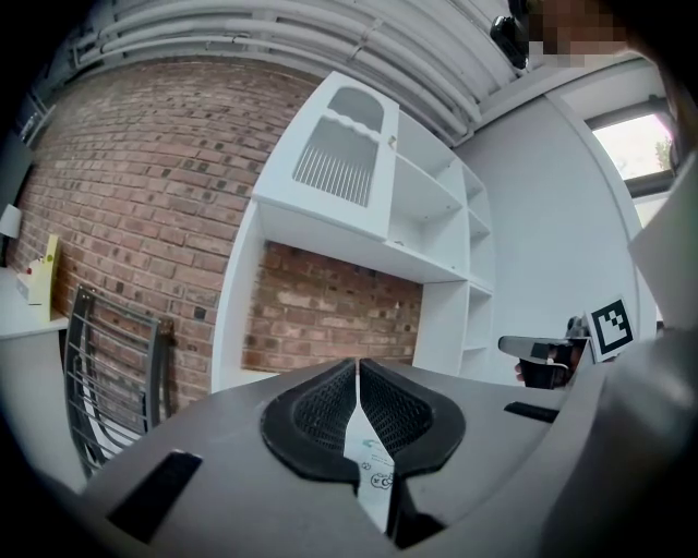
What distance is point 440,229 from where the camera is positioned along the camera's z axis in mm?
696

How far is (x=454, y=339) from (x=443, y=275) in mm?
248

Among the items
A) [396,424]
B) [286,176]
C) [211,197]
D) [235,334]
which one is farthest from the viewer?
[211,197]

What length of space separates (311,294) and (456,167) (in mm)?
913

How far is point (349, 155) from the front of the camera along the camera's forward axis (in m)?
0.358

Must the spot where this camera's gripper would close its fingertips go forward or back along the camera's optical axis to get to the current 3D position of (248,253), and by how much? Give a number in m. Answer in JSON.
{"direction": "forward", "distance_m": 0.204}

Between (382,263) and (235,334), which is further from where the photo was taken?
(382,263)

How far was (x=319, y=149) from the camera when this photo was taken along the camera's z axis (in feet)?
1.064

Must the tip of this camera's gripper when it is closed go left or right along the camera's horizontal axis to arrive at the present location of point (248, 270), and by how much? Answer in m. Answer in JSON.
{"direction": "left", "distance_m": 0.259}

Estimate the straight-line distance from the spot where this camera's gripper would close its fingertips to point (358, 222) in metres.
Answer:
0.287

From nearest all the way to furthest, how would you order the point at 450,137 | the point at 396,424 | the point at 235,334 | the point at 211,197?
the point at 396,424
the point at 235,334
the point at 211,197
the point at 450,137

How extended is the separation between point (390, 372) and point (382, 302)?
67.3 centimetres

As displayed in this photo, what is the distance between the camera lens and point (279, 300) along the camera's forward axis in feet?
1.817

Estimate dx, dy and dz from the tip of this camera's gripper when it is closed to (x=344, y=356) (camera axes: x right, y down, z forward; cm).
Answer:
(-4.8, 27.6, 53.0)

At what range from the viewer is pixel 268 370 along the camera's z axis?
508 mm

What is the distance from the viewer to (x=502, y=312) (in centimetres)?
61.1

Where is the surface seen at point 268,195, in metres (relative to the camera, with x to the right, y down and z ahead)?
(-0.157, -0.151, 0.268)

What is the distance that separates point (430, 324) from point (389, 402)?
0.675 metres

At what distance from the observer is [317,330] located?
0.604 meters

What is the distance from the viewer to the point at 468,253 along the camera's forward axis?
0.570 m

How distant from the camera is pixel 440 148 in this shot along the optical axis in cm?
62.8

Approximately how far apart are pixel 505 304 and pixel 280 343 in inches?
38.62

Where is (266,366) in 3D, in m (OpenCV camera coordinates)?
(-0.311, 0.321, 0.507)

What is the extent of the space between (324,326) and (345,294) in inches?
5.93

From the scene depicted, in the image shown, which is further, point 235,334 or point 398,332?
point 398,332

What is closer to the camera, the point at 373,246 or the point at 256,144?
the point at 373,246

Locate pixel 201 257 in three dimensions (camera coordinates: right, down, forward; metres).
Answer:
(-0.521, -0.066, 0.444)
